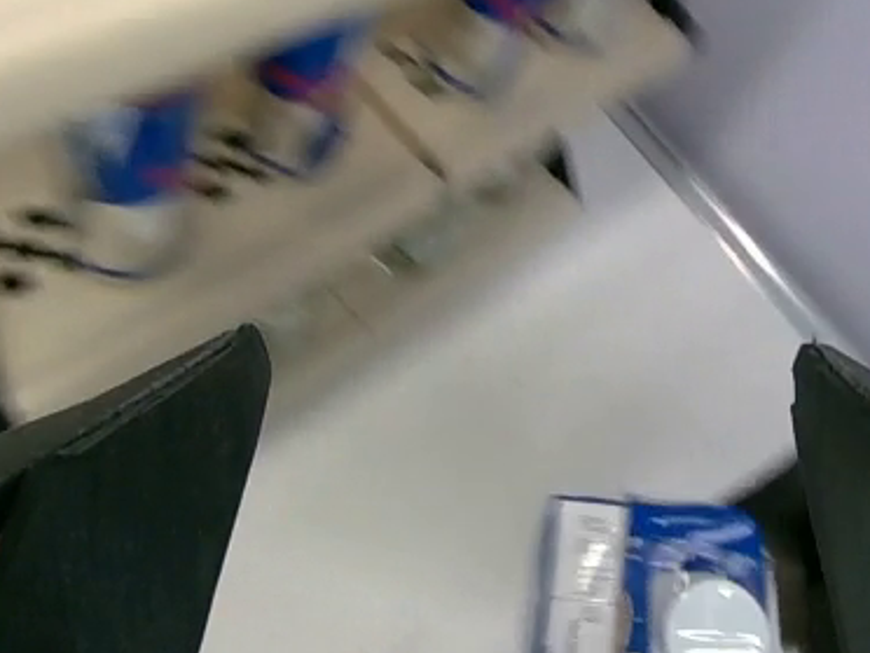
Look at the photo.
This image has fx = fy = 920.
Lining my fingers up with the can at (129,150) takes a sideways move of one hundred fifty-five millimetres left.
Lining my fingers up with the white cap at (716,628) takes a sideways move of forty-seven millimetres right.
In the gripper's forward direction, the gap from the tips to the can at (129,150) measures one hundred fifty-five millimetres.
